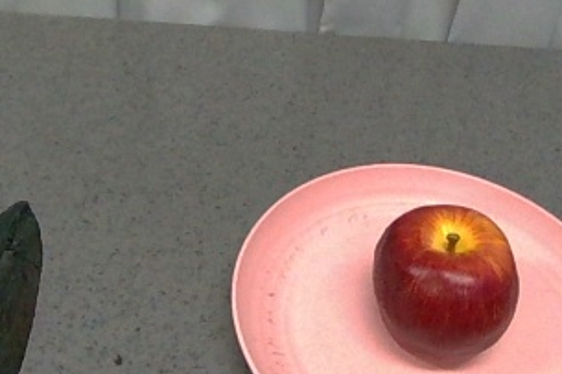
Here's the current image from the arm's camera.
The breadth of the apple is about 74 millimetres.
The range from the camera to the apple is 367 millimetres.
